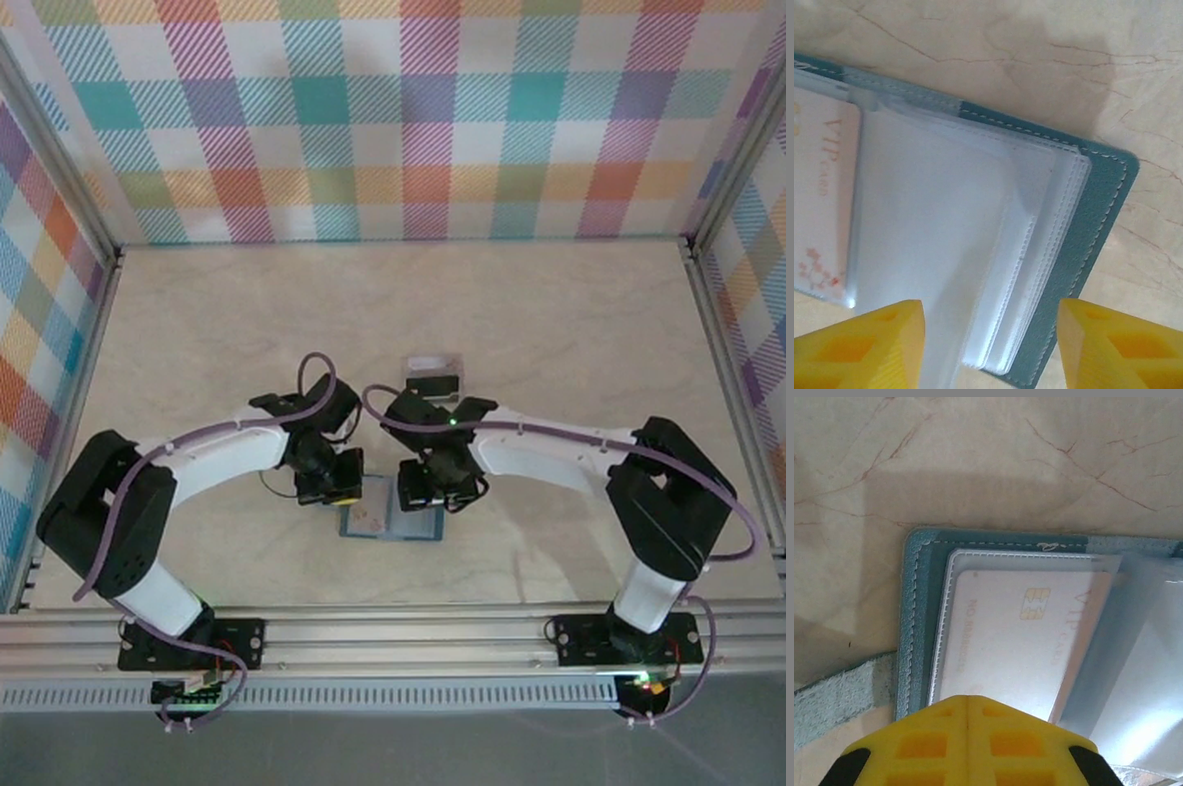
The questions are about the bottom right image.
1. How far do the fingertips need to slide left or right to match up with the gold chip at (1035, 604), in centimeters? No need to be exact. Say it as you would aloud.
right two centimetres
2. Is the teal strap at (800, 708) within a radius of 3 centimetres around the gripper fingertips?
no
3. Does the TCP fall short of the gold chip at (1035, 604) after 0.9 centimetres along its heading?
yes
